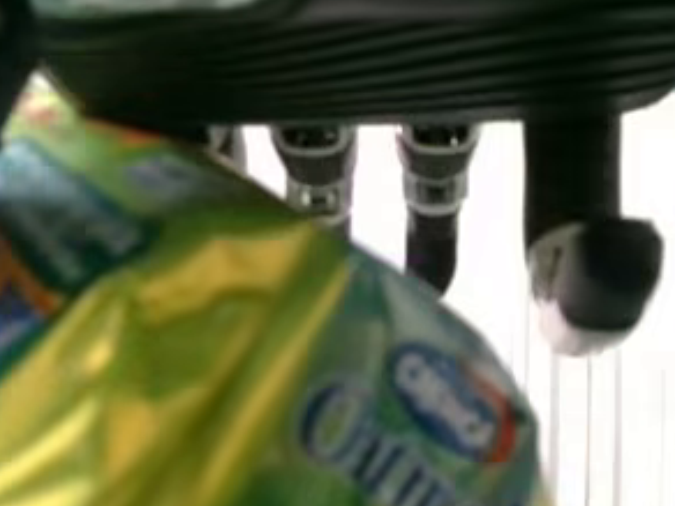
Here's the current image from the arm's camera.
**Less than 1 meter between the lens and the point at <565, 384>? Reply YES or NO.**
YES

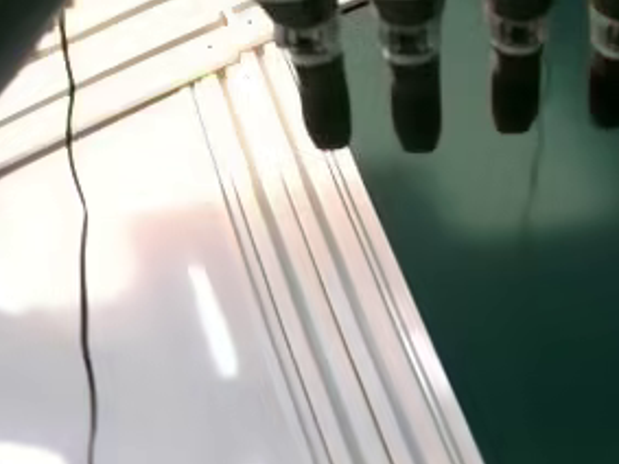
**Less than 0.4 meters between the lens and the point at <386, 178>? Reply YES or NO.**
NO

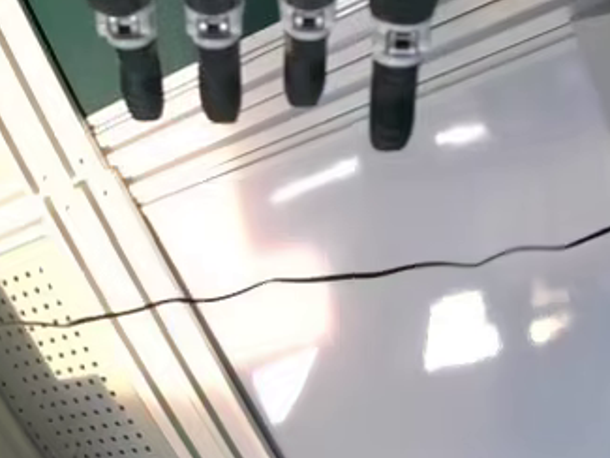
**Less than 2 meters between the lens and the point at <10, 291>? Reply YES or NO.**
YES

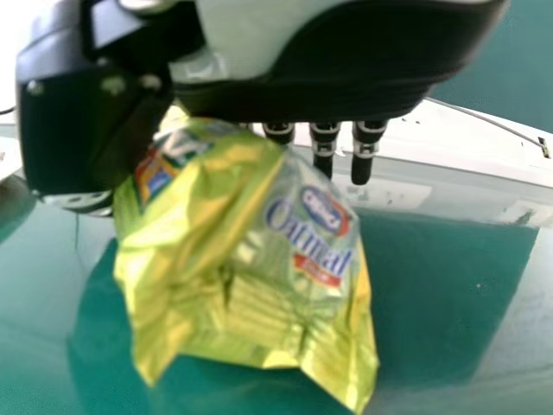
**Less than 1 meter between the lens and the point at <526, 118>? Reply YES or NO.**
YES

